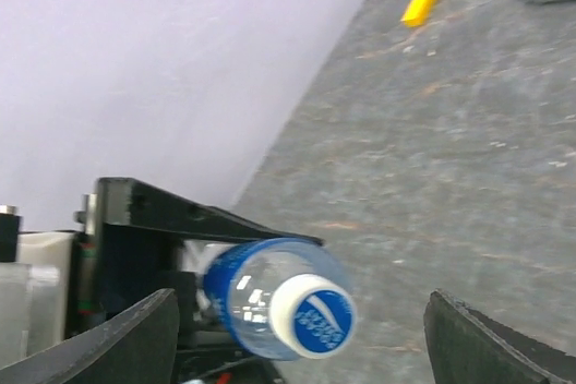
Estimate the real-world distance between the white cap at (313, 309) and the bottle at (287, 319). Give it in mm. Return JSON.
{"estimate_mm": 10}
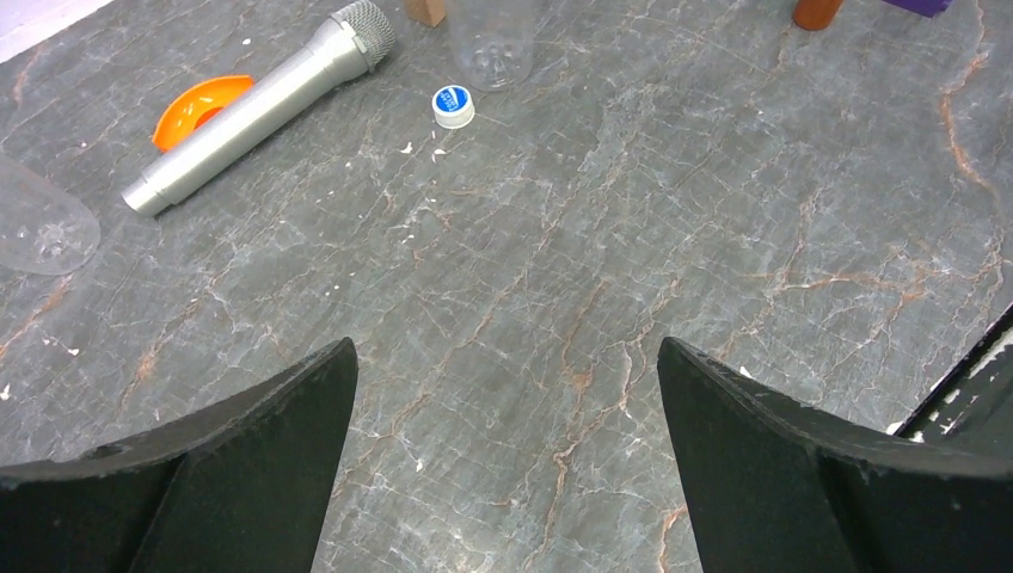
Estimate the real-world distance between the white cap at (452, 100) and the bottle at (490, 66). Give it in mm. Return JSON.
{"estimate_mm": 39}
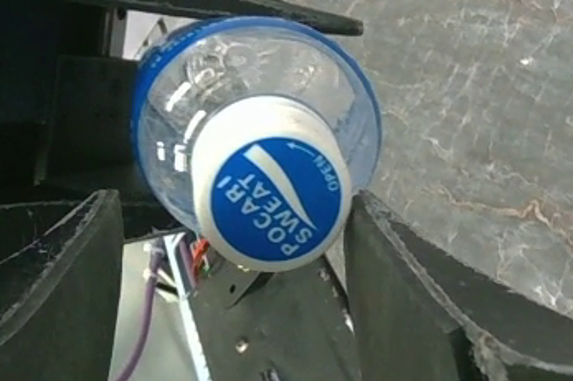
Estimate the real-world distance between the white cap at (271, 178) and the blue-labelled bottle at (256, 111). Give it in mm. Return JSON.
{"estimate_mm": 14}
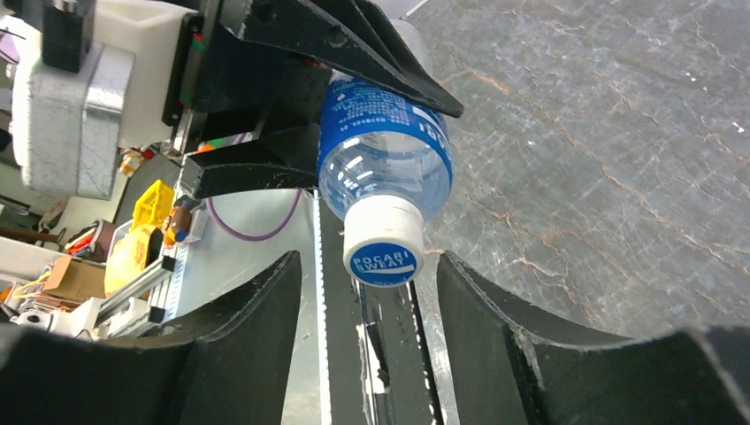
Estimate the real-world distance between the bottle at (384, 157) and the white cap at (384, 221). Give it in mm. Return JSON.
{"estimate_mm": 32}
